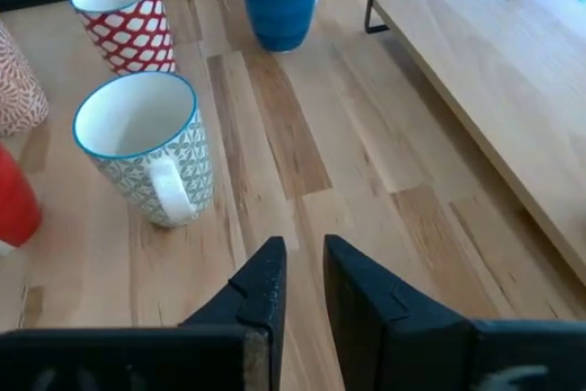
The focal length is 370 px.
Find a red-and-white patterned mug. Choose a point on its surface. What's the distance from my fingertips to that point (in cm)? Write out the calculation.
Where the fingertips would meet: at (306, 250), depth ≈ 10.9 cm
Red-and-white patterned mug: at (120, 9), depth ≈ 33.0 cm
Forward = object depth - fingertip depth = 33.0 - 10.9 = 22.1 cm
Right of the fingertips ≈ -14.7 cm
Down from the fingertips ≈ -18.1 cm
Distance = √(forward² + right² + down²) = √(22.1² + (-14.7)² + (-18.1)²) = 32.1 cm
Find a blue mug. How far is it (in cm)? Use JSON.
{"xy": [280, 3], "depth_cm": 38.8}
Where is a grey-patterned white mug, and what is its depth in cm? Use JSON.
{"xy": [140, 133], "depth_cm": 29.4}
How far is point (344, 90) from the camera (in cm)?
40.1
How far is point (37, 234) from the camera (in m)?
0.322
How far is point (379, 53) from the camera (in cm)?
43.3
